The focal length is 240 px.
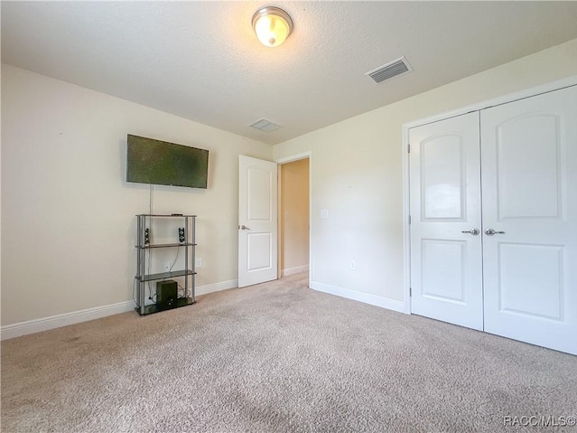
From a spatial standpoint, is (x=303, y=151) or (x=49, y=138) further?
(x=303, y=151)

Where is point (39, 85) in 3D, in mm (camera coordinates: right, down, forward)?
(-2361, -1240, 2234)

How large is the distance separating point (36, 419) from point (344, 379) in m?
1.68

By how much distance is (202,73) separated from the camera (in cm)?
220

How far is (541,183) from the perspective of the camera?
6.25 feet

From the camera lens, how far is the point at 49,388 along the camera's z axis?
144 centimetres

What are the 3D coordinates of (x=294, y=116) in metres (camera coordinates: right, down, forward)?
(0.08, -1.32, 3.11)

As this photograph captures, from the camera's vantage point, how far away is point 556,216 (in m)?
1.85

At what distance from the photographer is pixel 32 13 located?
1567 millimetres

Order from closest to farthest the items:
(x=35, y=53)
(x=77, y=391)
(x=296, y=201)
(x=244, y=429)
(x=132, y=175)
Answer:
(x=244, y=429), (x=77, y=391), (x=35, y=53), (x=132, y=175), (x=296, y=201)

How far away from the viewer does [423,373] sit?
1.57 metres

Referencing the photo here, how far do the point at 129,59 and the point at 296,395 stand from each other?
2.84 metres

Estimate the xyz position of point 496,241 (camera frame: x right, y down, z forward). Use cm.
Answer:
(186, 23, 210)

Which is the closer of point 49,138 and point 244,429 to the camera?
point 244,429

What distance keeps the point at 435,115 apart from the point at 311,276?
2.58 m

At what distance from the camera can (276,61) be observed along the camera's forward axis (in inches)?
79.8

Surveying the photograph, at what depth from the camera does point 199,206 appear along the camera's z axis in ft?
11.0

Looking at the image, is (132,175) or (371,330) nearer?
(371,330)

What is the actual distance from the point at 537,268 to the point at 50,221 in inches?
172

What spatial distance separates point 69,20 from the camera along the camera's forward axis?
163 centimetres

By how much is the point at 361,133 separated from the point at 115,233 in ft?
10.5

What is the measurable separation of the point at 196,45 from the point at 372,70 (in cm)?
152

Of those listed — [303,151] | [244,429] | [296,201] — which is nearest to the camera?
[244,429]
